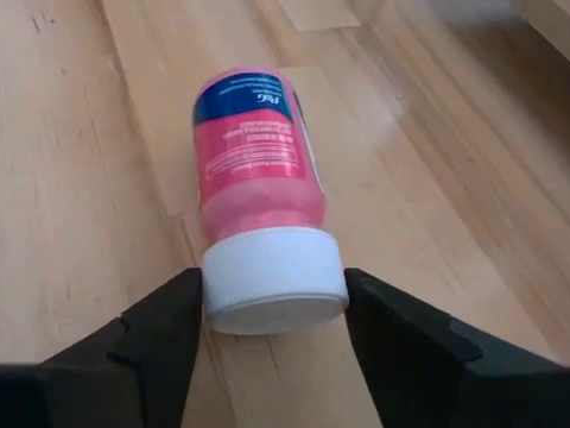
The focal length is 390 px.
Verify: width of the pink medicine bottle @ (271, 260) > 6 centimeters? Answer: no
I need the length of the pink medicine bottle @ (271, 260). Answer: 7.8 centimeters
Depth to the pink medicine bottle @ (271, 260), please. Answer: 9.0 centimeters
